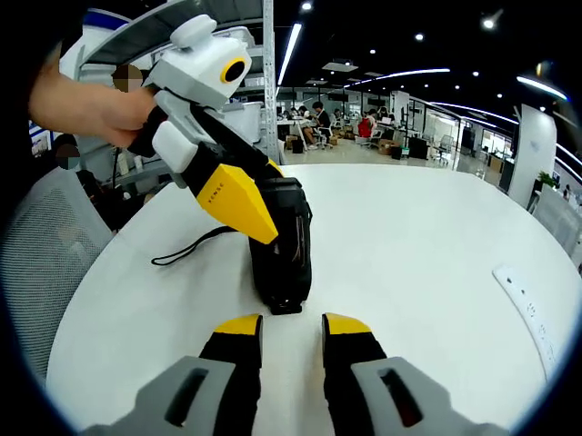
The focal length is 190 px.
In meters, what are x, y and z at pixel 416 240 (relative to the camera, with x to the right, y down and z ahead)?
(0.158, 0.019, 0.212)

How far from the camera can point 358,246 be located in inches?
8.19

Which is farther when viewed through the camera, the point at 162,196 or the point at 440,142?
the point at 440,142

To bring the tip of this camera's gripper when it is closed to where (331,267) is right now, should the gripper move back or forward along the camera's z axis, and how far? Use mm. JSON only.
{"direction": "forward", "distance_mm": 57}

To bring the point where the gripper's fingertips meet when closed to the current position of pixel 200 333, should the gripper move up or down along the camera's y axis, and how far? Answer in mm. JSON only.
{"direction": "down", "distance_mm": 24}

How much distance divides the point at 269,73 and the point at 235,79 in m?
0.807

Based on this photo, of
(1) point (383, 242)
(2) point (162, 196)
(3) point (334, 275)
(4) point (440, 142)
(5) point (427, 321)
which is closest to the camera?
(5) point (427, 321)

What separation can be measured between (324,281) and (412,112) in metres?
6.866

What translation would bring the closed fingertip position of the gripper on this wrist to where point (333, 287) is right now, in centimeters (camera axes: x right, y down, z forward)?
(3.0, -0.7, 3.6)

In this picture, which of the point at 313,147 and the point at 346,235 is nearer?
the point at 346,235

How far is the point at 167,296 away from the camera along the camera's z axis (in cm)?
14.7

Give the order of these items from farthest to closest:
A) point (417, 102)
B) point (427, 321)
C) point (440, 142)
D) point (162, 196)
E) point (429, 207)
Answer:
point (417, 102) → point (440, 142) → point (162, 196) → point (429, 207) → point (427, 321)

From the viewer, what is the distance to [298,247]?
0.128 metres

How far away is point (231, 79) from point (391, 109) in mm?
6791

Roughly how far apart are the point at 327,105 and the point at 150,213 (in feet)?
20.017

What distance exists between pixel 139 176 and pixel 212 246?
3.623ft

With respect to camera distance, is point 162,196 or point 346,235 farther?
point 162,196

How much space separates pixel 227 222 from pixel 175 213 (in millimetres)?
259

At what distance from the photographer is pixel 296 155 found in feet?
12.039

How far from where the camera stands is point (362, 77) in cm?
447.3

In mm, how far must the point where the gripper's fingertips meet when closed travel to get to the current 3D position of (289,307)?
15

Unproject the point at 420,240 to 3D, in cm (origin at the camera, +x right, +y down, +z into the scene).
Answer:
(16.4, 1.9, 21.2)

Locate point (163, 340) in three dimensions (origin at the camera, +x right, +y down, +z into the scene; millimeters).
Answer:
(-108, 94, 108)

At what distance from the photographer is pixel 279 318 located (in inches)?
5.40

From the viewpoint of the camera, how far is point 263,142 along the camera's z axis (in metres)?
1.042

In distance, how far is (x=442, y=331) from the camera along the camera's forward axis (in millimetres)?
106

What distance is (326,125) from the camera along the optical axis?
157.77 inches
